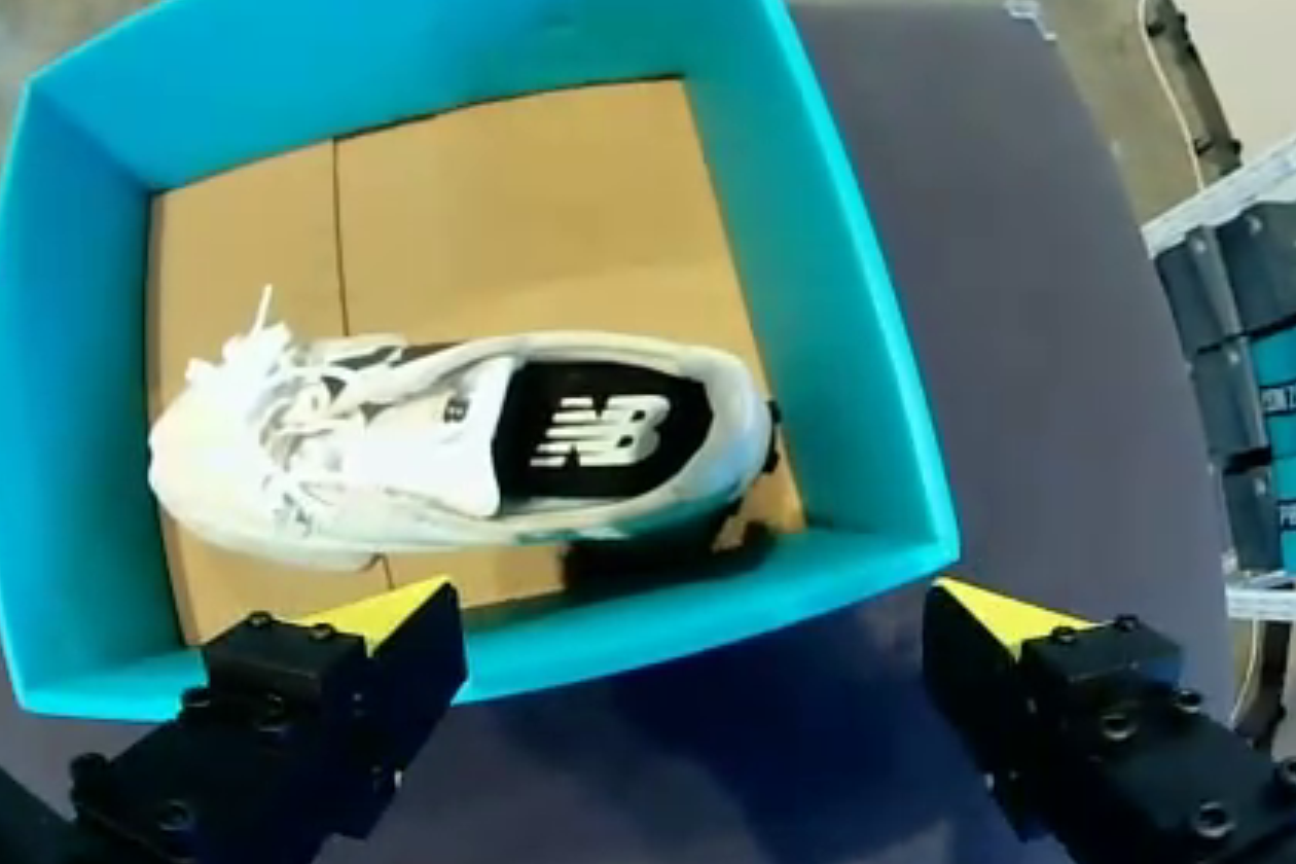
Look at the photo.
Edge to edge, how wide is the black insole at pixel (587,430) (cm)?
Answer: 4.4 centimeters
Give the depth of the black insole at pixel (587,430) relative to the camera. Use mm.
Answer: 205 millimeters
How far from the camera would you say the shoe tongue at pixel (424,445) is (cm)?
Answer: 19.7 centimeters
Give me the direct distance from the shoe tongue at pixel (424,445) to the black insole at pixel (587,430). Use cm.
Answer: 5.5 centimeters
